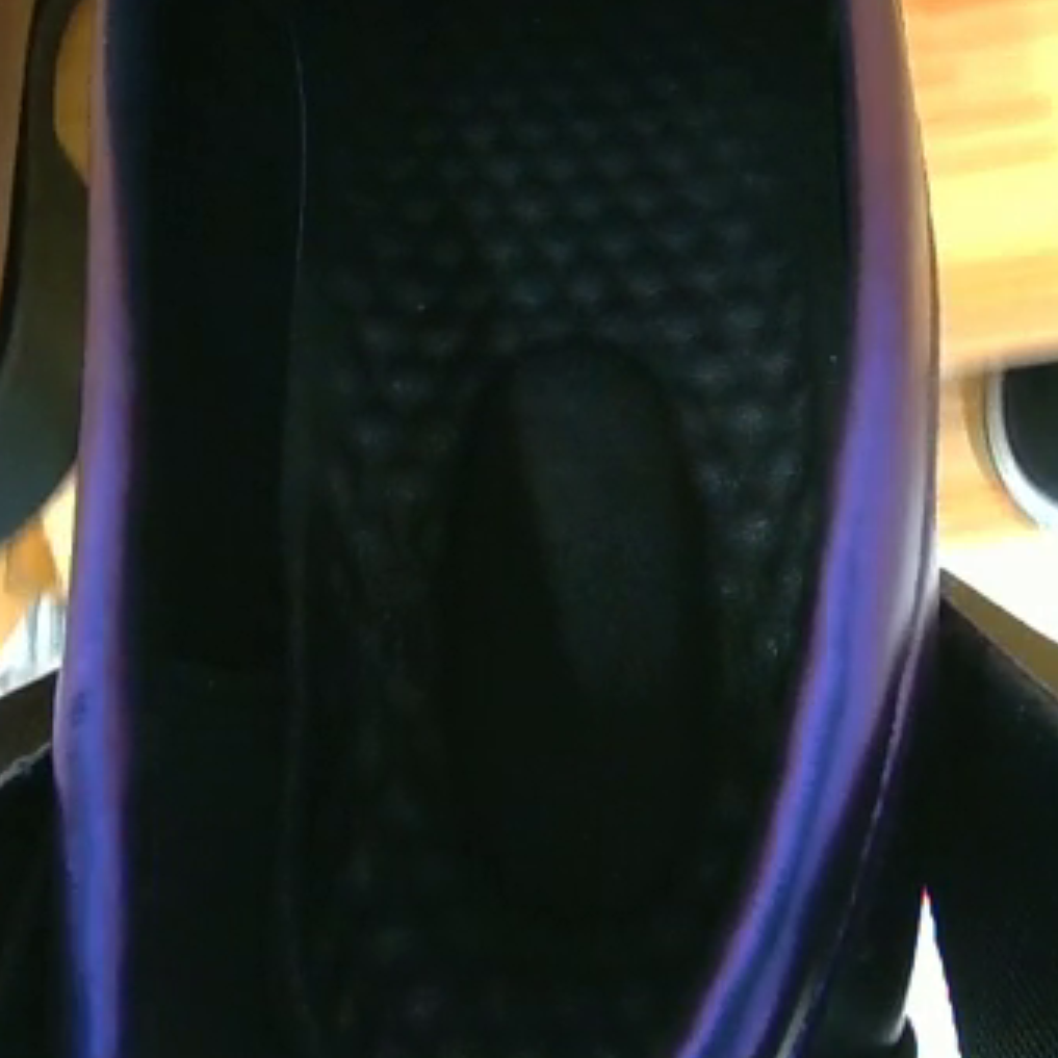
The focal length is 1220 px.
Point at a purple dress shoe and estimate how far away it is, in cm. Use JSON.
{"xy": [510, 419], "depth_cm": 13.2}
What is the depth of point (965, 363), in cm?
22.4
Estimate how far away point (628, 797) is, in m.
0.118
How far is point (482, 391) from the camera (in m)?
0.133
